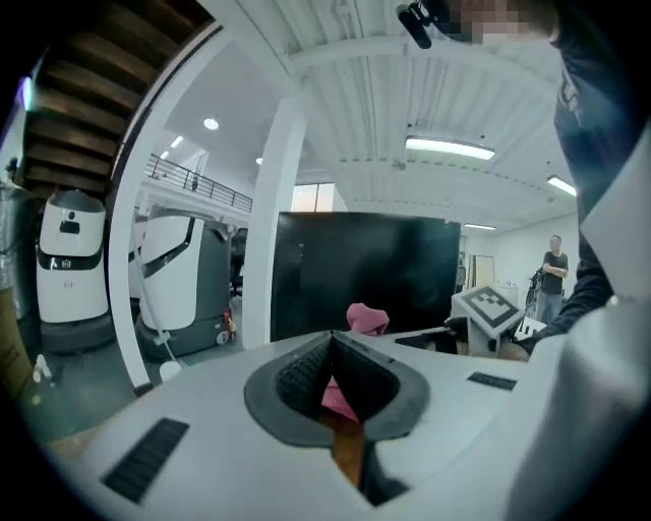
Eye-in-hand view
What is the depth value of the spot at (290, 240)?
Close to 33.2 centimeters.
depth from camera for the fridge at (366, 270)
It's about 30.0 centimeters away.
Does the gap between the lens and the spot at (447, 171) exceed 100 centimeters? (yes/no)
Yes.
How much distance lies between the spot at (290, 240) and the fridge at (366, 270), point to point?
Straight line: 17.5 centimeters.
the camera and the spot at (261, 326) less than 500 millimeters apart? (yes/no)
No.
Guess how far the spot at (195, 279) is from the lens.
93.2 centimeters.
